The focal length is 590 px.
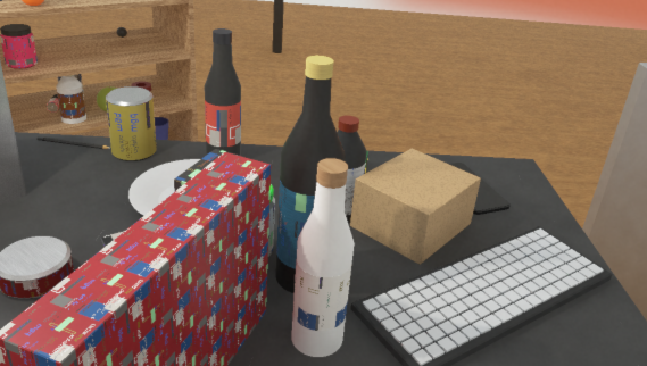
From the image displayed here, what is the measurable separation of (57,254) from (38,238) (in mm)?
46

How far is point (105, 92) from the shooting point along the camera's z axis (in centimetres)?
176.5

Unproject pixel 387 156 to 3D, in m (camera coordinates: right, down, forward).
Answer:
(0.120, -0.050, 1.097)

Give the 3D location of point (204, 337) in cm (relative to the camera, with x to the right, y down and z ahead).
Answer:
(-11.4, 14.7, 57.6)

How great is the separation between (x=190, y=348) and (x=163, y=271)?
0.387 feet

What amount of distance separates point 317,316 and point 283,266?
12.3cm

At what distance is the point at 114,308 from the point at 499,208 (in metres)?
0.69

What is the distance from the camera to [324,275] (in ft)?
2.00

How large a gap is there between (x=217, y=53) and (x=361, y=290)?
0.44 metres

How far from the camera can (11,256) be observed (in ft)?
2.40

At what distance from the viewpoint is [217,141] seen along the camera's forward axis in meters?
0.99

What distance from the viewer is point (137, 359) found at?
470mm

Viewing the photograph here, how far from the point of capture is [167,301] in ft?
1.61

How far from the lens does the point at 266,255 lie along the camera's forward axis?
0.68 metres

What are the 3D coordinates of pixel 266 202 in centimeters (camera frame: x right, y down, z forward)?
(-6.1, 2.1, 63.6)

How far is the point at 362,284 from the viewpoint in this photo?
0.78 m

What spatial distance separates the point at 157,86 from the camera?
2.00 meters
